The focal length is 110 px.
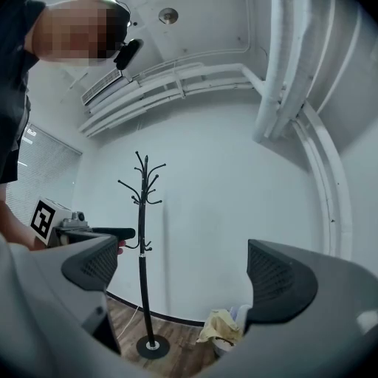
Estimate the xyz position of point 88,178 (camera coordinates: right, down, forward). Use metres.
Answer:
(-1.889, -0.196, 1.636)

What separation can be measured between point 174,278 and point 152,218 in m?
0.676

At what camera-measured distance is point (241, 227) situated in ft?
3.091

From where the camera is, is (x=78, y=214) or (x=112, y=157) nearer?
(x=78, y=214)

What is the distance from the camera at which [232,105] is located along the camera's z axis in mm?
1284

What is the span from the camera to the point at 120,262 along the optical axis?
113.5 cm

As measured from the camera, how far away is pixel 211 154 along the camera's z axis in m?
1.186

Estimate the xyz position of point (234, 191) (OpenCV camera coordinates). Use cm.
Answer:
(44.1, 2.6, 103.4)

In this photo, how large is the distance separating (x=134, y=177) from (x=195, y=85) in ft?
4.680

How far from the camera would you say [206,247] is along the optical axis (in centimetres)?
97.1

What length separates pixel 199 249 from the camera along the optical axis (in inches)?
38.67

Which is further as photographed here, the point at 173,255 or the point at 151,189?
the point at 151,189

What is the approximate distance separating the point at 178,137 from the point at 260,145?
0.993m

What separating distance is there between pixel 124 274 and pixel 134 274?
0.184m

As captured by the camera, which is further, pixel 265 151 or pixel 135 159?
pixel 135 159

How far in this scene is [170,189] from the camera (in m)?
1.208

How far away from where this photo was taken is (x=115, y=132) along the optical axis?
185.2 cm
